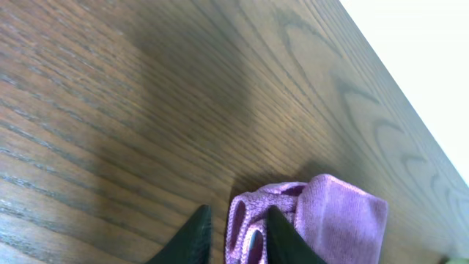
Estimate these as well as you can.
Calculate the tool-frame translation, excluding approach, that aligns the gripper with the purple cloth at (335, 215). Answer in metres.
Right 0.083 metres, down 0.074 metres
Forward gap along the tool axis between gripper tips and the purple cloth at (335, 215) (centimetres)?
7.4 centimetres
